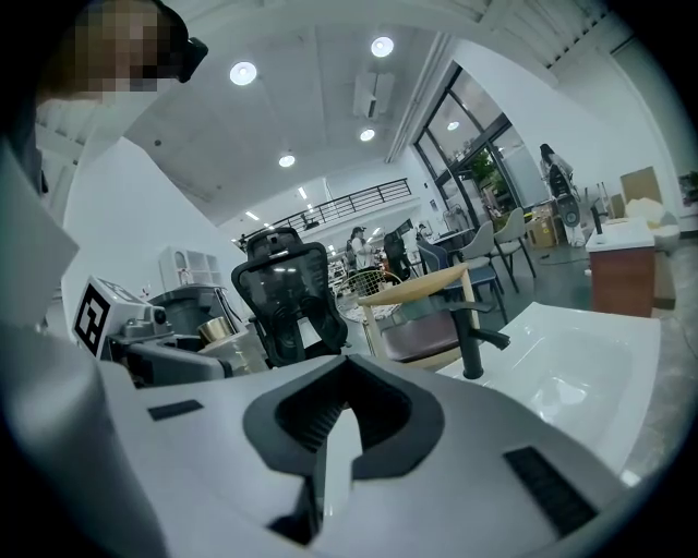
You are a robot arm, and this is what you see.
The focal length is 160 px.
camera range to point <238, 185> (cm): 465.0
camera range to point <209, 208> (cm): 483.7
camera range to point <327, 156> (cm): 493.3
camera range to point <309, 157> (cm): 475.5
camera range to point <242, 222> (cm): 528.3
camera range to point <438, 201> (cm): 472.2
